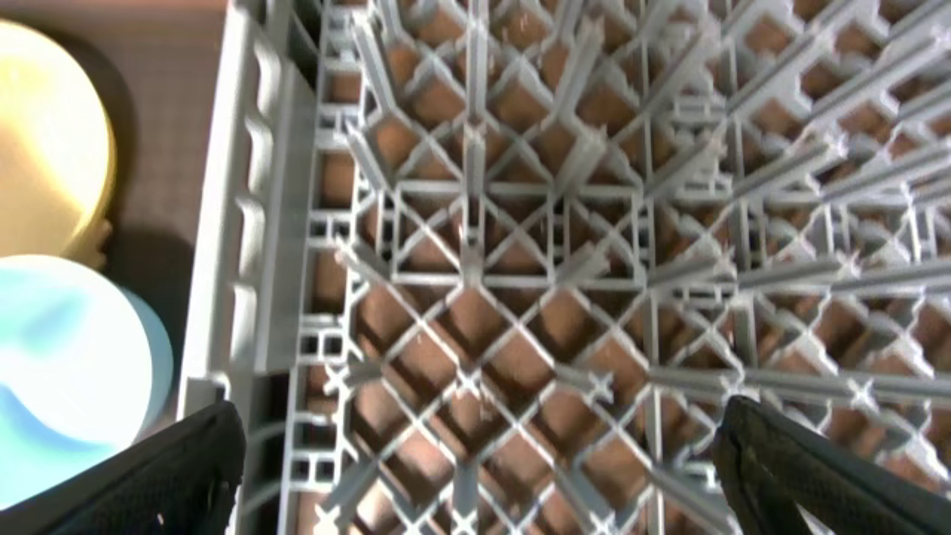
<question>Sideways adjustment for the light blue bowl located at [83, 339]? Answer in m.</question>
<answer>Left 0.230 metres</answer>
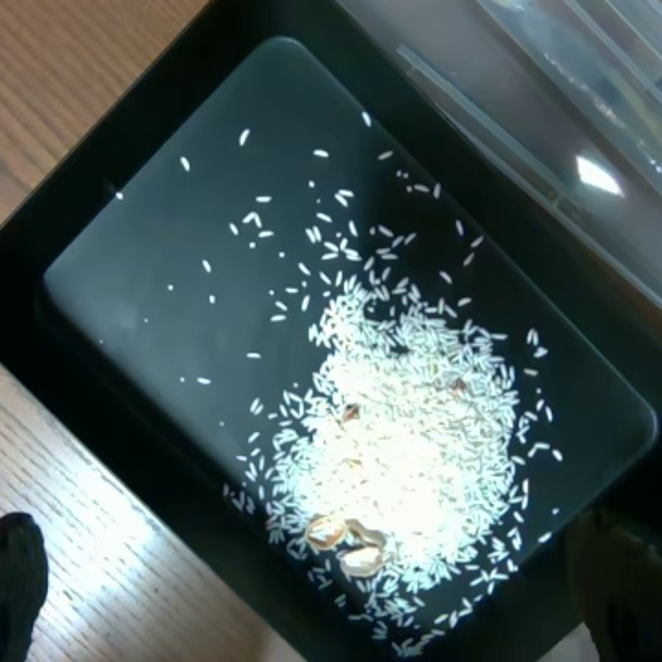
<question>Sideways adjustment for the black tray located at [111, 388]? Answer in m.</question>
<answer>Left 0.087 metres</answer>
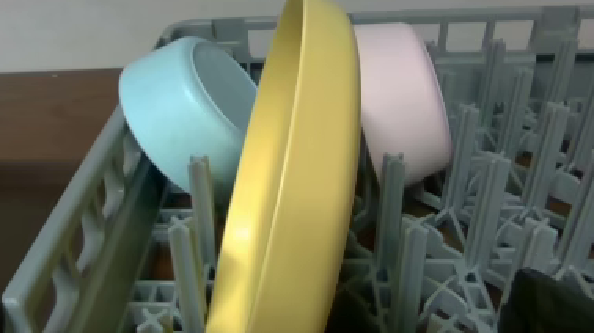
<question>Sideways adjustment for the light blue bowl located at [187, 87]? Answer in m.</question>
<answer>Left 0.035 metres</answer>
